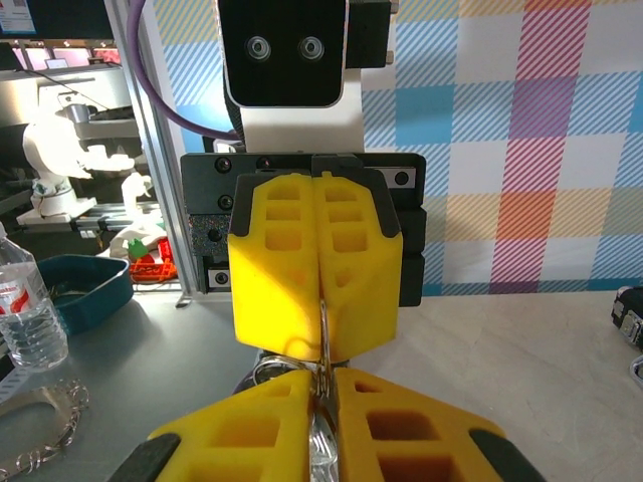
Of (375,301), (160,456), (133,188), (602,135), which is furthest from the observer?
(133,188)

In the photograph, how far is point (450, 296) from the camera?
67.6cm

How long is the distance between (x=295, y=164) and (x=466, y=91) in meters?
0.529

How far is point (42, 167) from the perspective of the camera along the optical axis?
0.884 meters

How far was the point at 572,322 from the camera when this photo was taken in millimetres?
587

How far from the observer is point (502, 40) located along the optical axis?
55.7cm

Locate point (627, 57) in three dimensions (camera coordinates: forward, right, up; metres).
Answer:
(0.555, 0.440, 0.262)

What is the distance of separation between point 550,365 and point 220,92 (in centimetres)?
61.6

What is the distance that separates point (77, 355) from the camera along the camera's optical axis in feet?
1.994

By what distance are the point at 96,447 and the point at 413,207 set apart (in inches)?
19.09

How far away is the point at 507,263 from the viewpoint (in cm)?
71.1

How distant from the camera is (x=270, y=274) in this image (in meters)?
0.097

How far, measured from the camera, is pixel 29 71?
2.382 feet

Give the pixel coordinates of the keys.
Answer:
(318, 442)

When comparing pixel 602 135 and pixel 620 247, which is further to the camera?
pixel 620 247

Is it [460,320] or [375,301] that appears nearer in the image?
[375,301]

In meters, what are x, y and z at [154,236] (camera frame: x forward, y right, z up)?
(0.920, -0.380, 0.014)

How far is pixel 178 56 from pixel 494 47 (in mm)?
469
